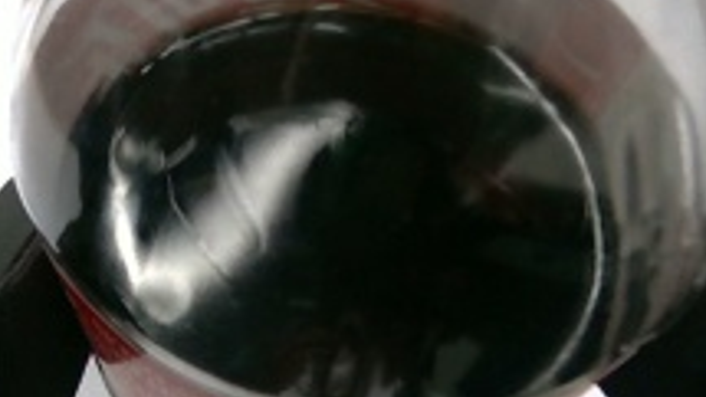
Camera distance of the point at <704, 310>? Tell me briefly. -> Roughly 8.5 centimeters from the viewpoint.
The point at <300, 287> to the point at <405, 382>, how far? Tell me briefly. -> ~1.3 centimeters
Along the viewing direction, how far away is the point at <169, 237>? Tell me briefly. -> Looks like 6.7 centimeters.
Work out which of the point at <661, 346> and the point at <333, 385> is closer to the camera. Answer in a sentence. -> The point at <333, 385> is nearer.
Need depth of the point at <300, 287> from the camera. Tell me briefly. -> Roughly 6.6 centimeters.
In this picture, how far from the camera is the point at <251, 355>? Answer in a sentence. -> That's 6.4 centimeters.
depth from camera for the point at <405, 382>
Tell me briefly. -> About 6.4 centimeters.
